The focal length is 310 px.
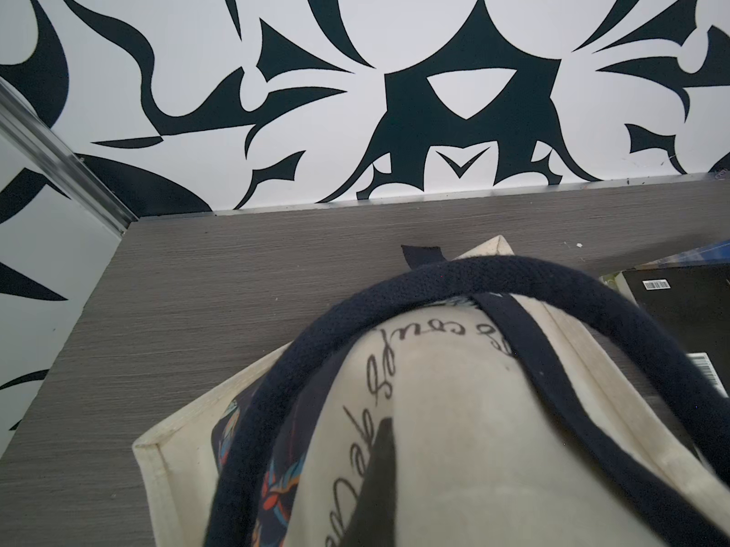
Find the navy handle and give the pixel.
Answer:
(470, 279)

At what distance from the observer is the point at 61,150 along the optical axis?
48.6 centimetres

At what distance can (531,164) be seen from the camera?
480mm

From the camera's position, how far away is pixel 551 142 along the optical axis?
449 mm

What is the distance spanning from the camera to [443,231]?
0.465 metres

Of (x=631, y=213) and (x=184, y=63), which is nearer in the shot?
(x=184, y=63)

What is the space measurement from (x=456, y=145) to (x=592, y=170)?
24.9 cm

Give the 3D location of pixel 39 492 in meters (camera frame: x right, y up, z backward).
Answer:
(-0.326, -0.208, -0.354)

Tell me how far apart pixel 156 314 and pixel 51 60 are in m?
0.309

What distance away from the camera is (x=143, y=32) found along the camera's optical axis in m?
0.371

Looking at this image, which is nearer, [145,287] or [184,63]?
[184,63]

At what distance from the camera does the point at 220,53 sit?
0.383 meters

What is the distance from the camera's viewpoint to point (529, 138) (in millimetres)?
446

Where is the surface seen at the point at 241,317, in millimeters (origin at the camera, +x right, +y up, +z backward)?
(-162, -54, -431)

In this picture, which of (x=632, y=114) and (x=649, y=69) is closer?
(x=649, y=69)

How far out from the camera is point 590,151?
0.457 metres

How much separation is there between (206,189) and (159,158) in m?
0.073

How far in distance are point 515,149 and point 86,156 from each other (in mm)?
660
